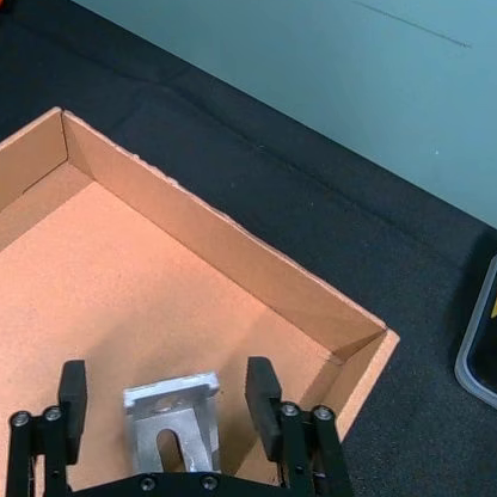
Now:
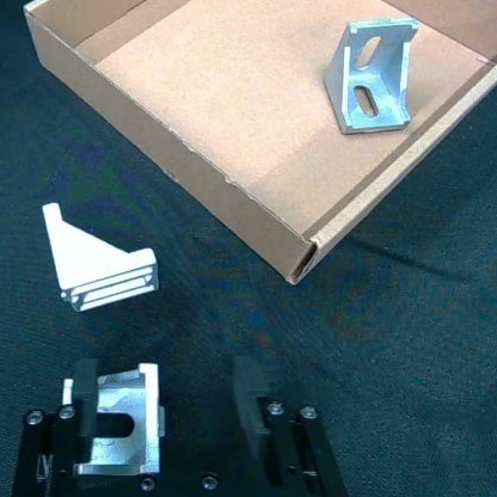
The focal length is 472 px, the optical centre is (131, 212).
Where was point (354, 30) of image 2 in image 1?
[129, 402]
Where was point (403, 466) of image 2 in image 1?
out of view
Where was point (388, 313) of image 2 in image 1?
out of view
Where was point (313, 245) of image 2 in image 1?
out of view
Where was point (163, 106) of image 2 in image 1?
out of view
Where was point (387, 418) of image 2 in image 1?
out of view
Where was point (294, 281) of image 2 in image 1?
out of view
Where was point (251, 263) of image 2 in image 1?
out of view
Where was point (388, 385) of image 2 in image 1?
out of view
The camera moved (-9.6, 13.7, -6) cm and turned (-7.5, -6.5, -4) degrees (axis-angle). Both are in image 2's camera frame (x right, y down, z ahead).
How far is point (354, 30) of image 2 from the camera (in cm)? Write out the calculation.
Same point in image 1: (129, 402)
Lens distortion: small
Corrected for the turn = (129, 402) rotated by (7.5, 6.5, 4) degrees = (171, 335)
Parallax in y = 335 - 30 = 305 px
Pixels from centre = 335 - 212 = 123 px
Depth = (focal length × move down - pixels from centre × move ahead) / parallax = (472 × 13.7 - 123 × (-6)) / 305 = (6466.4 - (-738)) / 305 = 7204.4 / 305 = 23.6 cm
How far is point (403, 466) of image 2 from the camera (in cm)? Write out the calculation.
Same point in image 1: out of view, so can't triangulate
Depth by eye ≈ 18.2 cm
